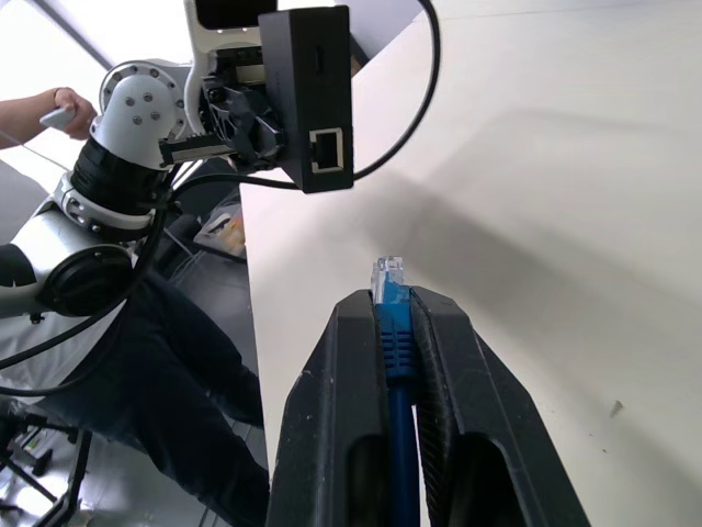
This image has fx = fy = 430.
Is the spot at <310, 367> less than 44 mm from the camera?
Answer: nope
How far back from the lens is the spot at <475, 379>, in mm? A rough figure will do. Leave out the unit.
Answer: 65
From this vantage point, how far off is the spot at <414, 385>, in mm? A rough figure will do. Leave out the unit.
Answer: 78
